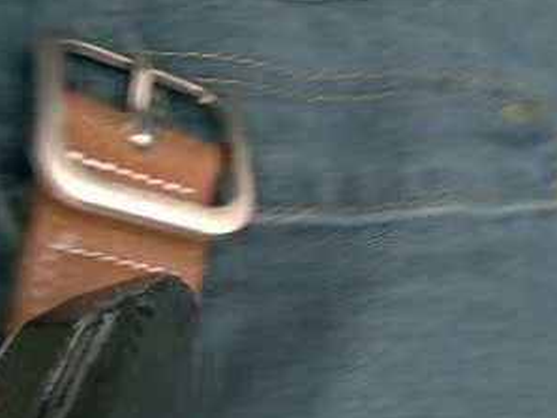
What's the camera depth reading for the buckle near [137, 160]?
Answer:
About 149 mm.
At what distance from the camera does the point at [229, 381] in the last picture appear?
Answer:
About 159 mm.
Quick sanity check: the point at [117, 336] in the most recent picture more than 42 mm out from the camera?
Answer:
Yep.
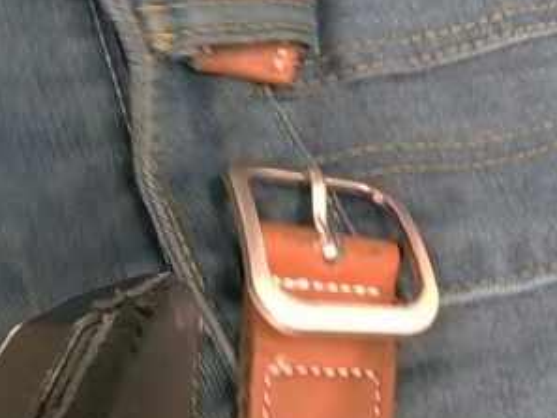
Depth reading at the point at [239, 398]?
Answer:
About 126 mm.
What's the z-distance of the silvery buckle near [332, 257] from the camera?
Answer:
About 131 mm.
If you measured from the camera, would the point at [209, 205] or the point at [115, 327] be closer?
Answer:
The point at [115, 327].
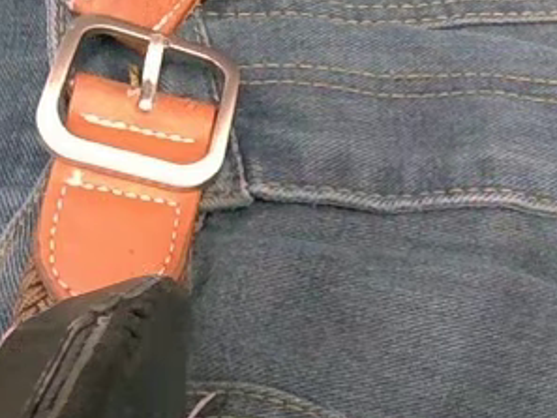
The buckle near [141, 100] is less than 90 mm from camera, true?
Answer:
Nope.
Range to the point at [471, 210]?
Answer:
About 178 mm.
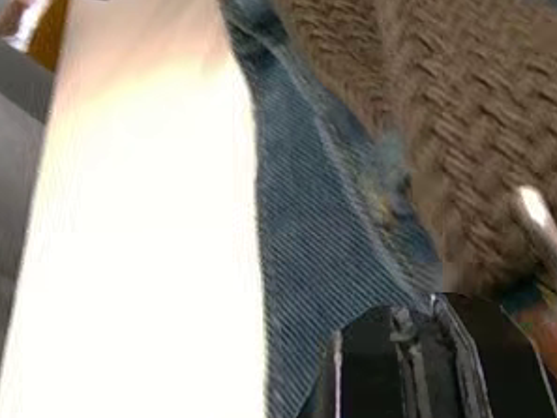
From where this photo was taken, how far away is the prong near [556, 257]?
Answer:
About 90 mm.
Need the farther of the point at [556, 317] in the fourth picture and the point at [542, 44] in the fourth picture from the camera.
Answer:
The point at [542, 44] in the fourth picture.
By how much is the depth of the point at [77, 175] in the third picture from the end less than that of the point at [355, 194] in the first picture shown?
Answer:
55 mm.
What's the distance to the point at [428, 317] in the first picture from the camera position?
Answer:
About 189 mm.
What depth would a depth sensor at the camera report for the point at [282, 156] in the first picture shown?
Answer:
About 184 mm.
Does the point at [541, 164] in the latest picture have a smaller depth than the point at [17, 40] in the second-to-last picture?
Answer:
Yep.
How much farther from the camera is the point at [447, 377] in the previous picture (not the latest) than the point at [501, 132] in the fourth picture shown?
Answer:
56 mm.
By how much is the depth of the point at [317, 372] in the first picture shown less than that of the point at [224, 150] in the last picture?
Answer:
45 mm.
